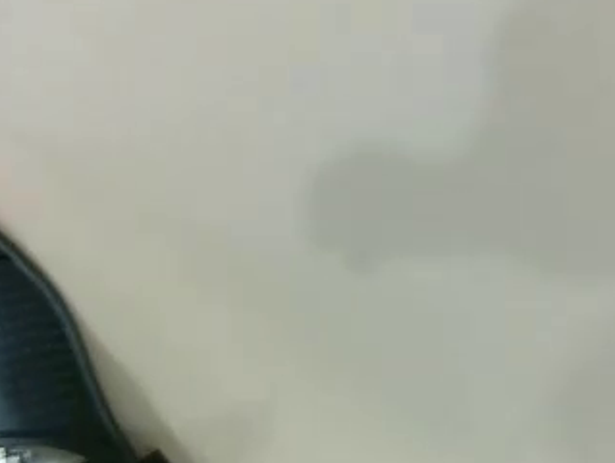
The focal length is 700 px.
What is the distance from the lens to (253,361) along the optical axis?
294 mm

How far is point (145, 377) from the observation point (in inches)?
12.19

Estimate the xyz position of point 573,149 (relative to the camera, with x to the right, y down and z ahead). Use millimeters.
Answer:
(92, -31, 233)

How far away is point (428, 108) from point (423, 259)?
0.06 m

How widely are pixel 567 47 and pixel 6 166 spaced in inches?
8.99

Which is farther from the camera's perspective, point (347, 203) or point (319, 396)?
point (319, 396)

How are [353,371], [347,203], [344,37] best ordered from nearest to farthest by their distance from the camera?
[344,37], [347,203], [353,371]

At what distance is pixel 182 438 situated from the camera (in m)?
0.32

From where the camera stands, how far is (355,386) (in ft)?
0.94

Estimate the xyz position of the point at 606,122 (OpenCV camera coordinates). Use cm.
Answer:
(10.3, -4.0, 22.7)

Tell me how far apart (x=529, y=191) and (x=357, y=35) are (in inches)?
3.23

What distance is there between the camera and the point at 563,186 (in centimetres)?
23.9

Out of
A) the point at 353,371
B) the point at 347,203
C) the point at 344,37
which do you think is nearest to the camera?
the point at 344,37

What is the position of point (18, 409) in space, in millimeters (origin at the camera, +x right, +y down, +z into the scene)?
(-119, 69, 263)

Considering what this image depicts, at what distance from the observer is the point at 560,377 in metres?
0.27

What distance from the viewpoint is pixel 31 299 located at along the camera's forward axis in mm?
285

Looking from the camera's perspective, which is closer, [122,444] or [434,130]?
[434,130]

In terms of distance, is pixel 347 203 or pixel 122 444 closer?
pixel 347 203

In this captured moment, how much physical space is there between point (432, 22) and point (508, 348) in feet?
0.42

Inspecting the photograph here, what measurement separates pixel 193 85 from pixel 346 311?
0.346 feet

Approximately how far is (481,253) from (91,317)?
172mm

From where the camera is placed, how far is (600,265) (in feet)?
0.81

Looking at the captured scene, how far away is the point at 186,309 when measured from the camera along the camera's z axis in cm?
29.2
